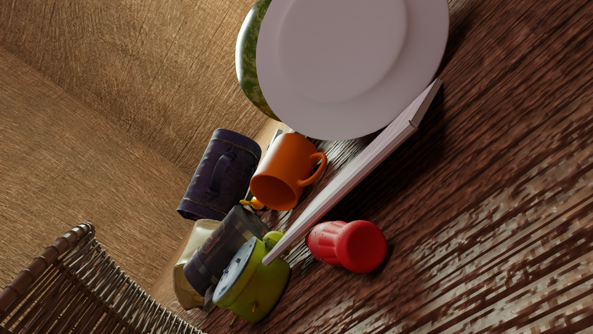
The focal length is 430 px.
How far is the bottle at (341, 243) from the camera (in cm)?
34.7
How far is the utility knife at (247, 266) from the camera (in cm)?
63.1
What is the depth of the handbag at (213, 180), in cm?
97.0
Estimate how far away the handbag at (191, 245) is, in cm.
70.7
